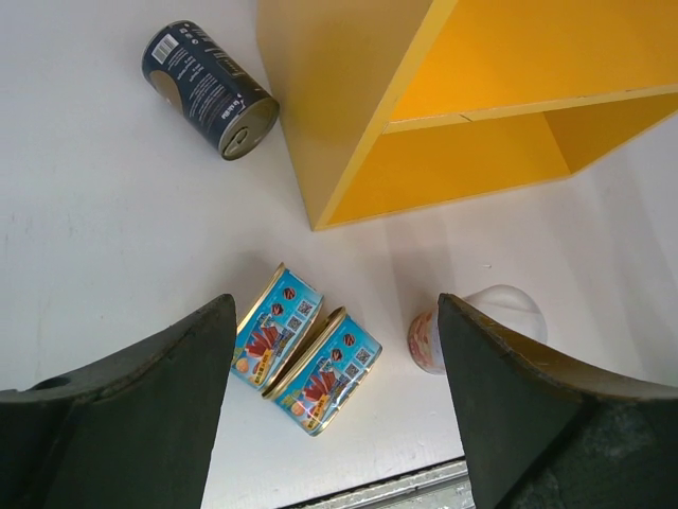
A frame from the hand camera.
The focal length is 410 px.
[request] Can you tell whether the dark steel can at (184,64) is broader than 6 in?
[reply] No
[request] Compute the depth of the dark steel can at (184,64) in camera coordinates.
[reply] 14.1 in
